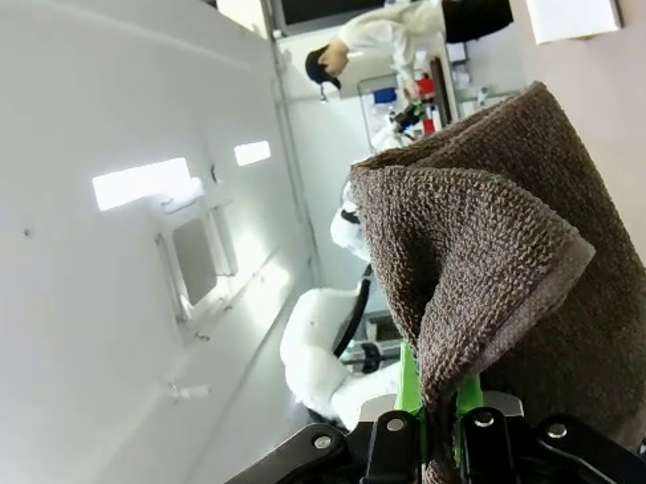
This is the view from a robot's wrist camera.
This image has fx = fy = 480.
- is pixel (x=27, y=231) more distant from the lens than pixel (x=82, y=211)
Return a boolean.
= False
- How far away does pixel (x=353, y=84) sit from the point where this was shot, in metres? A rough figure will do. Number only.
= 5.9
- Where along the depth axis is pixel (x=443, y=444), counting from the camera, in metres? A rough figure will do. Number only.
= 0.1
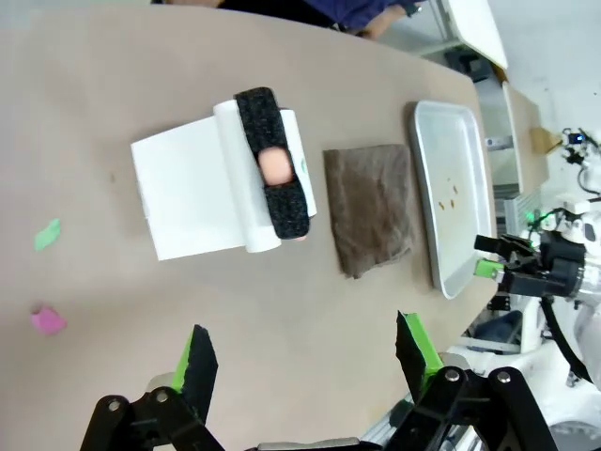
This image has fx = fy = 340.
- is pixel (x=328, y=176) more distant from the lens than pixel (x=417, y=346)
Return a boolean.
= True
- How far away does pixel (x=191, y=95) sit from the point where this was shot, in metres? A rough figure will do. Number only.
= 0.3
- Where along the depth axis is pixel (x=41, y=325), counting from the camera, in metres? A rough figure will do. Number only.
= 0.2
